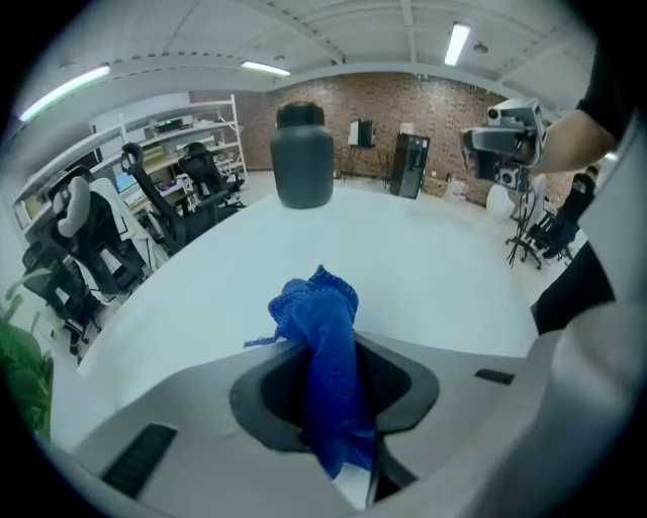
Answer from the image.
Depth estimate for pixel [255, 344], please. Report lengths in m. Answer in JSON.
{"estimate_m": 0.125}
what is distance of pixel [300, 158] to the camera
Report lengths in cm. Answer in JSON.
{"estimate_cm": 26.2}
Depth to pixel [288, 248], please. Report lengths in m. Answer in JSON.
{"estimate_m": 0.233}
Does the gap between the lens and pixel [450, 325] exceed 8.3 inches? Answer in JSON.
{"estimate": false}
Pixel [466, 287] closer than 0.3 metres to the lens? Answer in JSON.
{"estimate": true}
